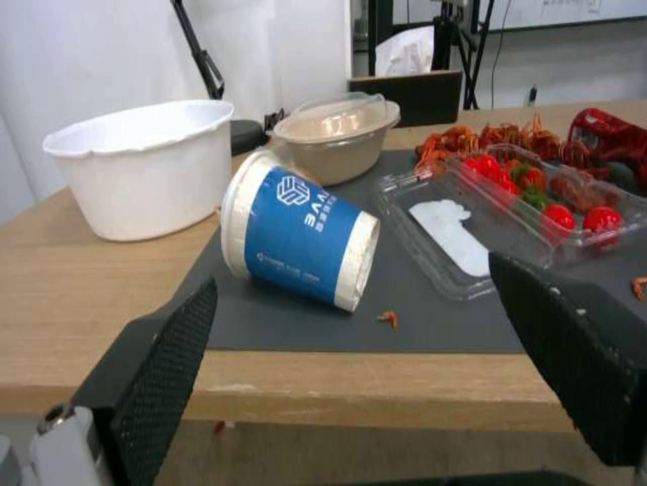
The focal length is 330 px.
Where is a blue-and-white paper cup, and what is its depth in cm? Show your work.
Location: (290, 235)
Endpoints: (222, 203), (374, 251)
Apparent size = √((374 - 222)² + (251 - 203)²) = 159 px
Physical size ≈ 13.2 cm
Depth = focal length · physical size / apparent size = 330 · 13.2 / 159 = 27.4 cm
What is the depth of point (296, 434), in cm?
110.4
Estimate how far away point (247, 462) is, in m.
1.06
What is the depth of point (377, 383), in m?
0.22
